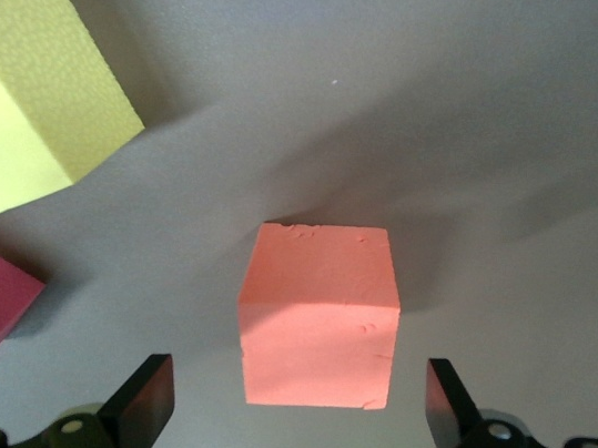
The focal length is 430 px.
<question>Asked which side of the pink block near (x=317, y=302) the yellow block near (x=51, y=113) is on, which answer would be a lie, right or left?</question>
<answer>right</answer>
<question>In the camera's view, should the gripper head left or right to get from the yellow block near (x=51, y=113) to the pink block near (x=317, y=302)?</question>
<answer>right</answer>
